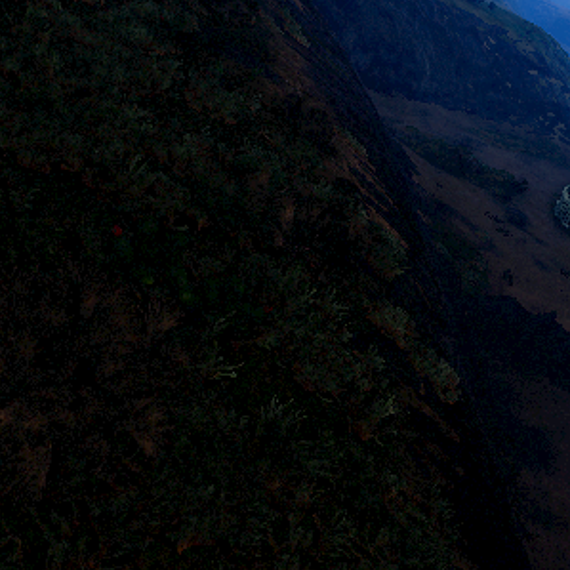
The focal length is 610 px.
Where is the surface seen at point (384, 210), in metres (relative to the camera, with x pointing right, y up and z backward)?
(1.53, 1.12, -9.08)

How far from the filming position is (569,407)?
1543 centimetres

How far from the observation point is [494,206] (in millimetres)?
21758

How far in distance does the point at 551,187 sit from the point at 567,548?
20086 mm

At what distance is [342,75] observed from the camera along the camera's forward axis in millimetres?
15631

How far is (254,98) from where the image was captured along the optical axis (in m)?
8.83

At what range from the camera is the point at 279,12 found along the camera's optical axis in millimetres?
14659

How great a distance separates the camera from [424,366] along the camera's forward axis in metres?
6.17

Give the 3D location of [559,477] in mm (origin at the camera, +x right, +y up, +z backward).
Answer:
(6190, -4325, -12950)

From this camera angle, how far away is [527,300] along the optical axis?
667 inches

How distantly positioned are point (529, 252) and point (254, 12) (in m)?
11.3

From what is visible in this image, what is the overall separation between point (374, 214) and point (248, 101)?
2391 millimetres

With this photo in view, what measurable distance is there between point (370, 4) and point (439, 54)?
18.1 ft

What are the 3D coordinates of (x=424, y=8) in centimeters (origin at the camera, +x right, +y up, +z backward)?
(851, 1659, -3625)

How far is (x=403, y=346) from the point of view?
19.9 ft

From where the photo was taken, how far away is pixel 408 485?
472 cm
